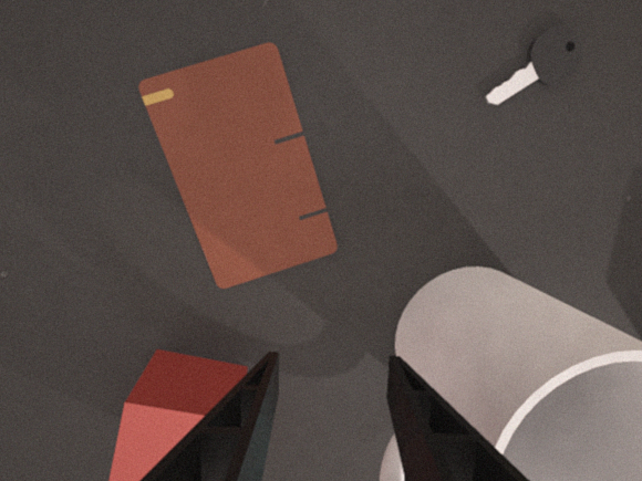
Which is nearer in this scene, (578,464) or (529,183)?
(578,464)

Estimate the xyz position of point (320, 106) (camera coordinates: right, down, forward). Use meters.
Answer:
(0.000, -0.053, 0.164)

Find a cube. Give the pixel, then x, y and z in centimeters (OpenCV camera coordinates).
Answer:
(165, 411), at (-5.4, 6.0, 13.9)

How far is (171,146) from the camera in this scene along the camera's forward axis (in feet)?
0.52

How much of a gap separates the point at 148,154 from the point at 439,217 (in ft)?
0.40

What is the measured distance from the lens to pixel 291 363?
0.18 metres

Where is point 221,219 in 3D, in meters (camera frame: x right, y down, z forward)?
(-0.041, -0.008, 0.167)

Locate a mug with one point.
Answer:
(583, 431)

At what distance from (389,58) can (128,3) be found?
0.10m

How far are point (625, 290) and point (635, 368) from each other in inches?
3.20

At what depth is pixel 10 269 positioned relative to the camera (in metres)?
0.16

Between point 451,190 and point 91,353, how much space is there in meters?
0.17

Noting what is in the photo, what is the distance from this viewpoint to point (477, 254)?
0.18 metres

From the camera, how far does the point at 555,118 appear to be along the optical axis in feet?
0.58

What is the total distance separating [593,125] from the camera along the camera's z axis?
7.02 inches

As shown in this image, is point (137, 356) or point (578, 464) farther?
point (137, 356)

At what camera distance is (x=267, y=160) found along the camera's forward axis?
16.4 centimetres

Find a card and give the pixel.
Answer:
(241,164)

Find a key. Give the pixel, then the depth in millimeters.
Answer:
[544, 63], 167 millimeters

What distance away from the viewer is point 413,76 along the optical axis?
0.17 metres
